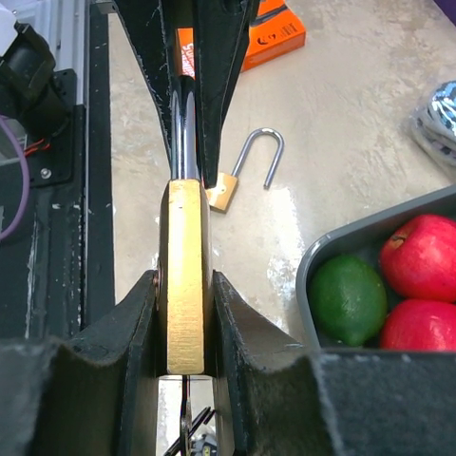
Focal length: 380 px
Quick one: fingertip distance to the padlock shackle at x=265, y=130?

Distance is 36.3 centimetres.

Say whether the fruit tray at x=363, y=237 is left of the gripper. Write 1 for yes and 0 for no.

0

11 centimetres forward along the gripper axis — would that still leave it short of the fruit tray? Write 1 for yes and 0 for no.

1

